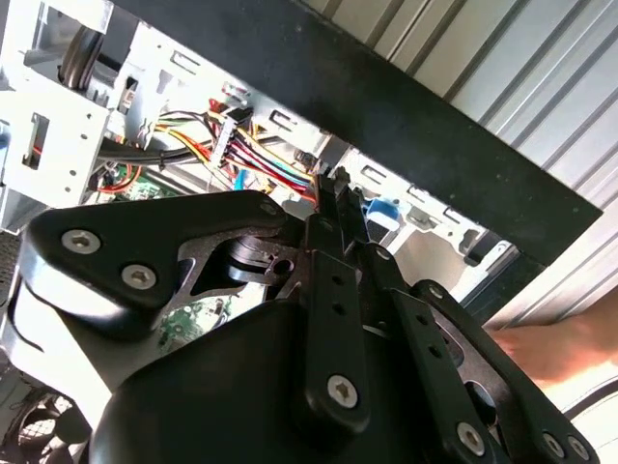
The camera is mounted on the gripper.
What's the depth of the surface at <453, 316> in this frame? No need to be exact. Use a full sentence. From the lens, the surface at <453, 316> is about 0.11 m away.
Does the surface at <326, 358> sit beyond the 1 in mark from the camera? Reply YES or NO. YES.
